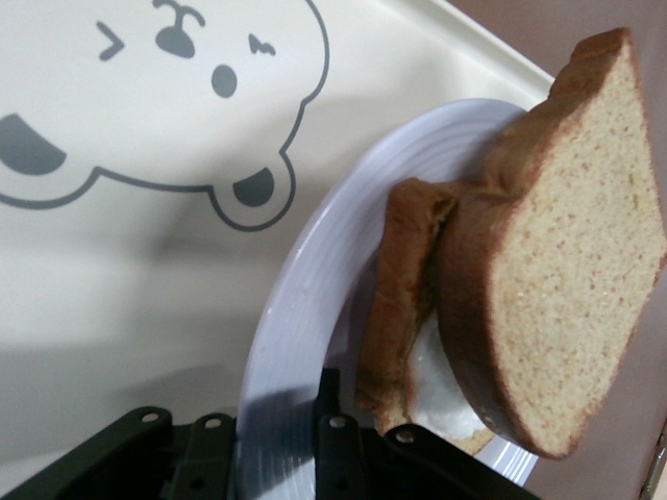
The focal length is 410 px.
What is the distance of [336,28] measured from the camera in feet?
0.527

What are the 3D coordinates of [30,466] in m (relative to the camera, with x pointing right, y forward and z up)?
(-0.099, 0.130, -0.068)

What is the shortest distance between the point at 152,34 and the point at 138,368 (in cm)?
11.1

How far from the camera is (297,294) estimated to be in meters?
0.111

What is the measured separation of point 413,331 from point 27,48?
0.138 metres

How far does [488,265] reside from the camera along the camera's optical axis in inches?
4.52

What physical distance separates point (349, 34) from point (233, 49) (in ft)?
0.169

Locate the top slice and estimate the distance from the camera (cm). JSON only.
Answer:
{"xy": [568, 282], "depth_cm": 13.9}

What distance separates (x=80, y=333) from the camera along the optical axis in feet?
0.427

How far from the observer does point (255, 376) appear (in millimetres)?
108

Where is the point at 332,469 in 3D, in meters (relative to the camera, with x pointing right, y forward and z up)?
(-0.001, 0.090, -0.048)

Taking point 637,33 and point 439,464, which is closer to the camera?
point 439,464

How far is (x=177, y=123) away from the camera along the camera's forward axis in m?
0.134

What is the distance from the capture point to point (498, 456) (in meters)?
0.209

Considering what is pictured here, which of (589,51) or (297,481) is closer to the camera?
(297,481)

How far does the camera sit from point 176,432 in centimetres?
11.0

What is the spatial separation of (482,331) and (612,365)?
3.74 inches

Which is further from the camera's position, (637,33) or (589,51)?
(637,33)
